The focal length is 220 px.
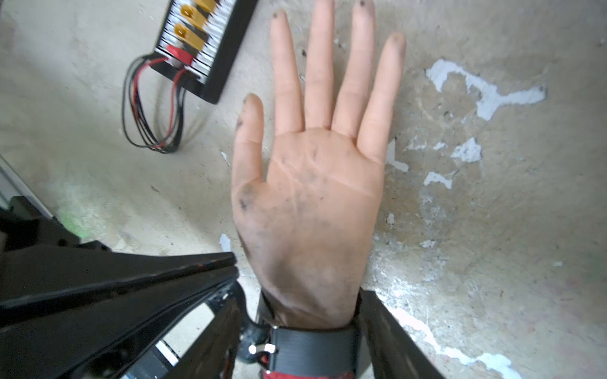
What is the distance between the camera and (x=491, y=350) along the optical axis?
136 millimetres

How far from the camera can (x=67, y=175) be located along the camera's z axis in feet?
0.851

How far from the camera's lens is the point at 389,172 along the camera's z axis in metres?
0.149

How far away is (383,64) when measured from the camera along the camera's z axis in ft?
0.356

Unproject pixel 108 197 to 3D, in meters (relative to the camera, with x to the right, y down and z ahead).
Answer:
(-0.218, 0.009, 0.238)

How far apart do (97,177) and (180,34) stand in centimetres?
18.7

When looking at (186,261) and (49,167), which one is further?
(49,167)

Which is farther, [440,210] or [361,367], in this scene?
[440,210]

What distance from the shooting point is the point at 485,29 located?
129mm

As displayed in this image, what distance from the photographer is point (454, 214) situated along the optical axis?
0.138 m

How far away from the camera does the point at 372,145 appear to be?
114 mm

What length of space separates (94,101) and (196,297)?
261mm

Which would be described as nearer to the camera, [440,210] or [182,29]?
[440,210]

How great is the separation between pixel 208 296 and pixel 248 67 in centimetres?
16.1

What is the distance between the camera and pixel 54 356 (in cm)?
6.9

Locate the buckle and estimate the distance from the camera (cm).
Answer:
(261,349), 11.0 cm

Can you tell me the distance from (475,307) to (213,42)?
0.254m

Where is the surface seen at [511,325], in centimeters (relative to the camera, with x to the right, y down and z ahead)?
(12.6, 7.7, 13.2)
